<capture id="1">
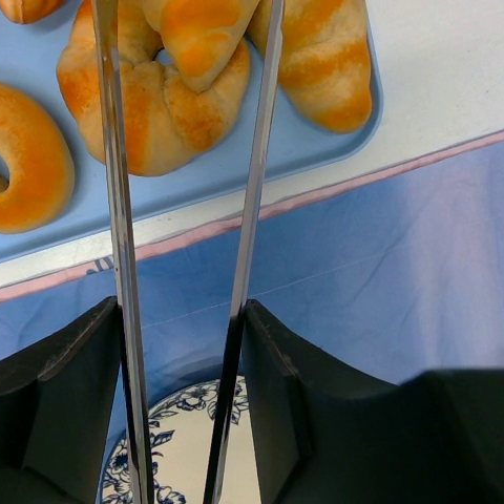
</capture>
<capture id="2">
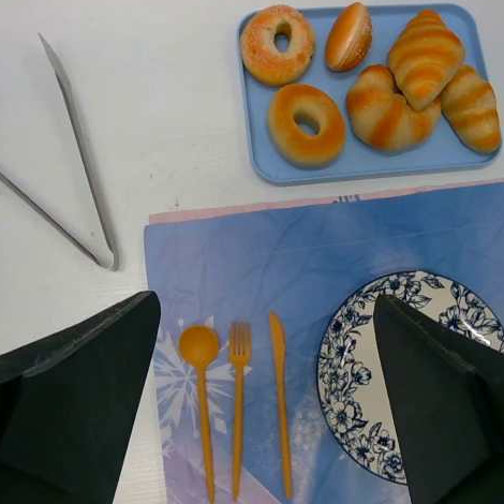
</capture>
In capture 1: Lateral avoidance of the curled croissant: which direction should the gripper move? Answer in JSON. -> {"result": "right"}
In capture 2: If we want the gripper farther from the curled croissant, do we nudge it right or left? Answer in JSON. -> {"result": "left"}
